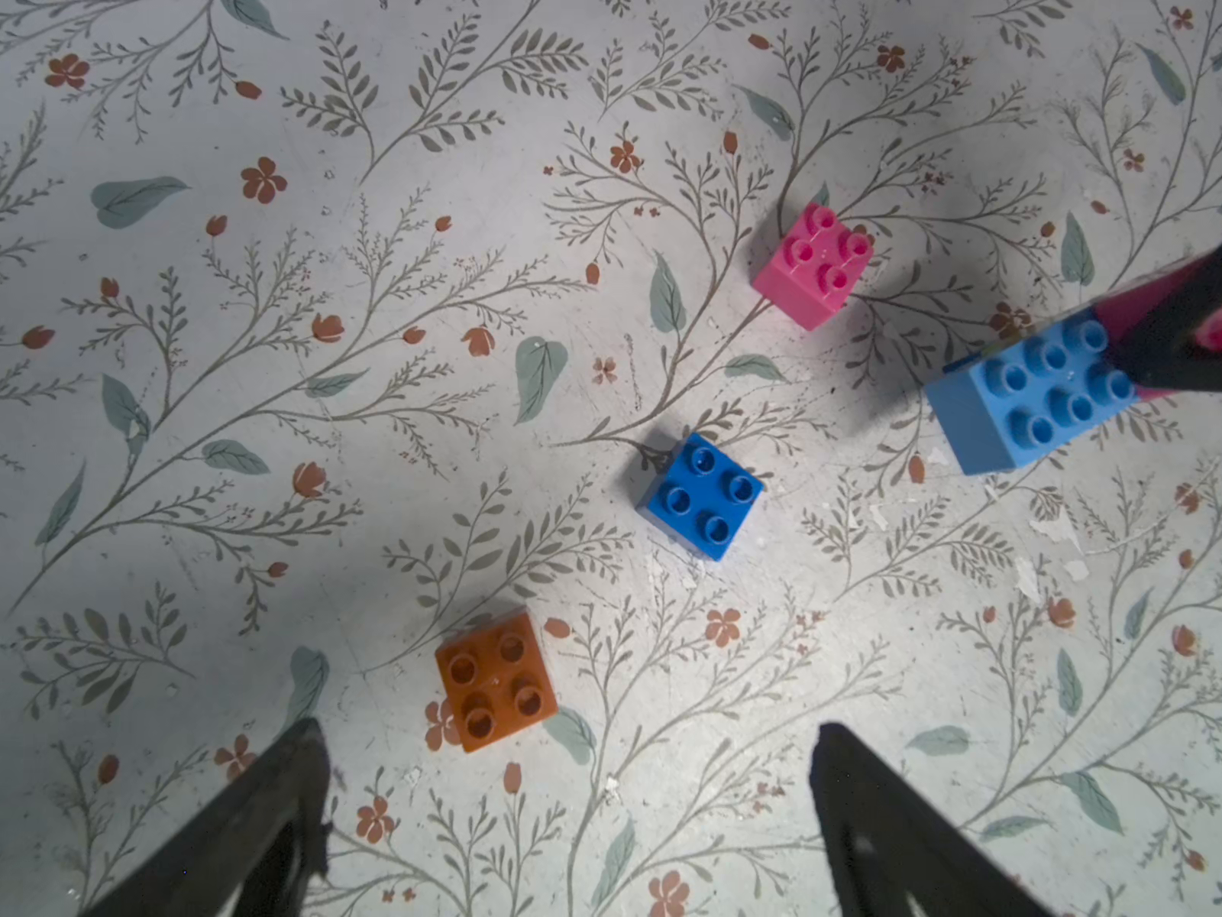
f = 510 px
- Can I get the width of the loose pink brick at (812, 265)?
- My estimate is 1.3 inches.
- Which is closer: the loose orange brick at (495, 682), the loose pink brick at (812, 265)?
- It's the loose orange brick.
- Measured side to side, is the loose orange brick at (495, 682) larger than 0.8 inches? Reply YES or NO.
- YES
